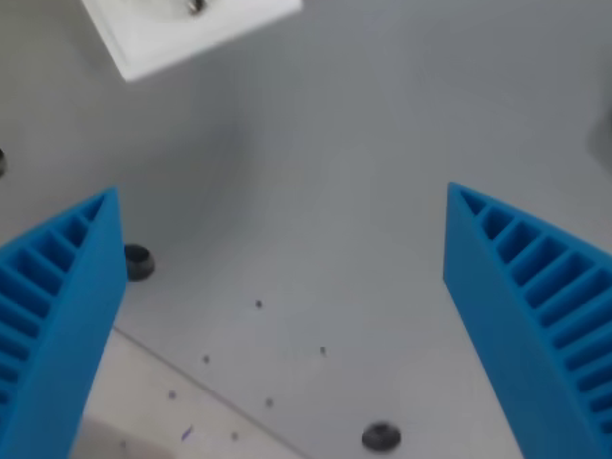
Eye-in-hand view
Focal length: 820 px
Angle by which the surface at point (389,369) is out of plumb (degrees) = 90 deg
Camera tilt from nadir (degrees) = 26 deg
